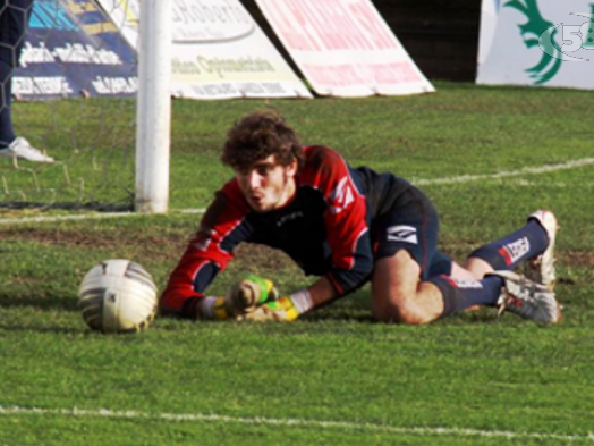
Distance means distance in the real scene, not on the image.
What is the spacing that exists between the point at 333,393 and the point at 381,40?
18.5 m

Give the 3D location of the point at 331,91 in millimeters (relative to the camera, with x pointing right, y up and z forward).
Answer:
(452, 1717, 21599)

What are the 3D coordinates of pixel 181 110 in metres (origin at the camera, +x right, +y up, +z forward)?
(-1.27, 1.24, 18.19)

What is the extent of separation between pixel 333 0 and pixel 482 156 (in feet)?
29.6

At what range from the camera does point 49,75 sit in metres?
18.4

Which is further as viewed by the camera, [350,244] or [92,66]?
[92,66]

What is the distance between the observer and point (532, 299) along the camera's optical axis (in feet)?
22.8

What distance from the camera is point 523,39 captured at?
25.9 metres

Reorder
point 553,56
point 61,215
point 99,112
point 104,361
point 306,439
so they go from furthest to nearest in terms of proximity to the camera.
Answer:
point 553,56, point 99,112, point 61,215, point 104,361, point 306,439

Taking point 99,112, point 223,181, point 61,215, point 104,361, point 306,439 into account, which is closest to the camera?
point 306,439

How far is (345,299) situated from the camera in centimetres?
757

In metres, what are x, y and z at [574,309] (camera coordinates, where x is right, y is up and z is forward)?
(1.23, -0.38, 7.34)

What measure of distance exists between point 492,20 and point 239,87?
23.3 ft

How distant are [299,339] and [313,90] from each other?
50.1 ft

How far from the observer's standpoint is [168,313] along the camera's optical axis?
6.94 metres

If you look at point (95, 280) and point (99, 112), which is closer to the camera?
point (95, 280)

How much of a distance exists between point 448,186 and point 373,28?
11.7m

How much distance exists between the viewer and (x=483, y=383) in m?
5.63

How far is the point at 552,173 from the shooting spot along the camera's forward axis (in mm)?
13336

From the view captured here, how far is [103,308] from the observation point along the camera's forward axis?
6.44 meters

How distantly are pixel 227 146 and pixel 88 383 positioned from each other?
4.83ft

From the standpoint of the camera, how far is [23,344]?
6212 mm
